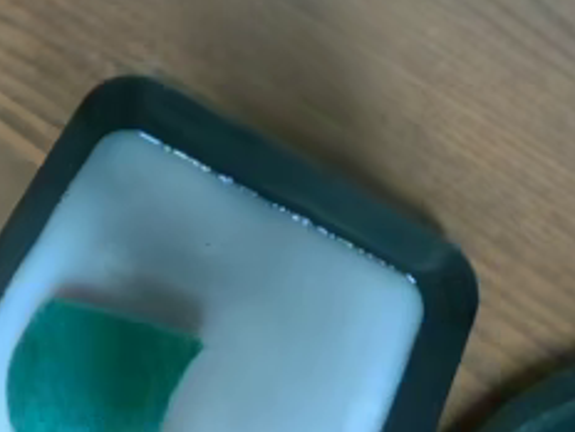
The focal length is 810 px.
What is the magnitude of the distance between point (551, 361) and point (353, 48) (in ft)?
0.606

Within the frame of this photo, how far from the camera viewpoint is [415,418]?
0.343 metres

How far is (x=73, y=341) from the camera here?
0.303m

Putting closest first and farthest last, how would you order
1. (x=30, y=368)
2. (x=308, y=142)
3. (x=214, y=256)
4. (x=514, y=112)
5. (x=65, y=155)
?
1. (x=30, y=368)
2. (x=65, y=155)
3. (x=214, y=256)
4. (x=308, y=142)
5. (x=514, y=112)

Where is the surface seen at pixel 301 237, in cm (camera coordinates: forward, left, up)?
(37.2, -0.6, -1.0)

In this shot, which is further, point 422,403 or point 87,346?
point 422,403

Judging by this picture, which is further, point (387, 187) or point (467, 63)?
point (467, 63)

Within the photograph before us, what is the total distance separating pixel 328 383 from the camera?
13.98 inches

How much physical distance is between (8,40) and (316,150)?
0.152 meters

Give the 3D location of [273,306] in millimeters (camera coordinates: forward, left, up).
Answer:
(358, 6, -40)

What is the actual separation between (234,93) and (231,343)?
0.400 feet

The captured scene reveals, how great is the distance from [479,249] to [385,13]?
13.4 centimetres

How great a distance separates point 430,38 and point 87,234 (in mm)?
212

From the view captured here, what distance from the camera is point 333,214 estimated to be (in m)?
0.365

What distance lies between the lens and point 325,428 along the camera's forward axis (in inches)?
13.72

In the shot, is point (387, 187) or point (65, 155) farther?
point (387, 187)

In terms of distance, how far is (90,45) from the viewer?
37.7cm

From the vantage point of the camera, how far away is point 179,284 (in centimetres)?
35.0

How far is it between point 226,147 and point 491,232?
0.144m

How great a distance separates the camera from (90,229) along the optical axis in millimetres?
345

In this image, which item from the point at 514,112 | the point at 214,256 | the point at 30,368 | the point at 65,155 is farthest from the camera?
the point at 514,112

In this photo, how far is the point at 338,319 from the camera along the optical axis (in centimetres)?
36.5

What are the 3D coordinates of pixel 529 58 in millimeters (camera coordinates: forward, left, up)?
(449, -134, 87)
